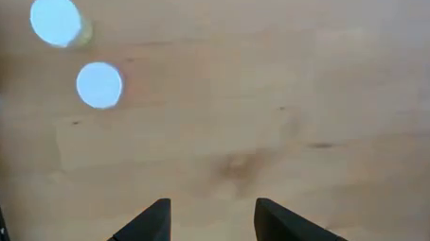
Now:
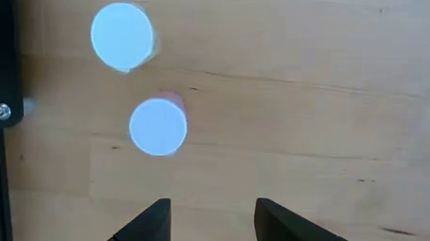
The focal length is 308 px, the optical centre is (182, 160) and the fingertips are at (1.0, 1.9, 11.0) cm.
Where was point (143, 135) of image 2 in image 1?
[90, 93]
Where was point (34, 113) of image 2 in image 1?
[1, 108]
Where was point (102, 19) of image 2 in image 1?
[37, 8]
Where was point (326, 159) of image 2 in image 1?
[249, 96]
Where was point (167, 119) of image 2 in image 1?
[105, 77]
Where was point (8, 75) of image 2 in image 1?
out of view
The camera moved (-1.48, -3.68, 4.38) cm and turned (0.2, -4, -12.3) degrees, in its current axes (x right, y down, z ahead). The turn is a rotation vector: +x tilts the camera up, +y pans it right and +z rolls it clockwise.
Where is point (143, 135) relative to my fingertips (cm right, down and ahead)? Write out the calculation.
Same point in image 1: (90, 93)
Lens distortion: small
Corrected for the turn = (90, 93) rotated by (-0.2, 4, 12.3) degrees = (129, 80)
Parallax in y = 80 - 135 = -55 px
Pixels from centre = 80 - 160 = -80 px
Depth = (focal length · move down - pixels from centre · move ahead) / parallax = (308 · (-3.68) - (-80) · 4.38) / (-55) = (-1133.44 - (-350.4)) / (-55) = -783.04 / (-55) = 14.2 cm
Right of the camera = (x - centre x) · depth / focal length = (143 - 182) · 14.2 / 308 = -1.8 cm
Down from the camera = (y - centre y) · depth / focal length = (135 - 160) · 14.2 / 308 = -1.2 cm
Offset = (right, down, depth) - fingertips = (-1.8, -1.2, 14.2) - (1.0, 1.9, 11.0) = (-2.8, -3.1, 3.2) cm
Between the fingers? no
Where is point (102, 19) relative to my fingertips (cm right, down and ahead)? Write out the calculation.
Same point in image 1: (37, 8)
Lens distortion: small
Corrected for the turn = (37, 8) rotated by (-0.2, 4, 12.3) degrees = (97, -11)
Parallax in y = -11 - 19 = -30 px
Pixels from centre = -11 - 160 = -171 px
Depth = (focal length · move down - pixels from centre · move ahead) / parallax = (308 · (-3.68) - (-171) · 4.38) / (-30) = (-1133.44 - (-748.98)) / (-30) = -384.46 / (-30) = 12.8 cm
Right of the camera = (x - centre x) · depth / focal length = (102 - 182) · 12.8 / 308 = -3.3 cm
Down from the camera = (y - centre y) · depth / focal length = (19 - 160) · 12.8 / 308 = -5.9 cm
Offset = (right, down, depth) - fingertips = (-3.3, -5.9, 12.8) - (1.0, 1.9, 11.0) = (-4.3, -7.8, 1.8) cm
Between the fingers? no
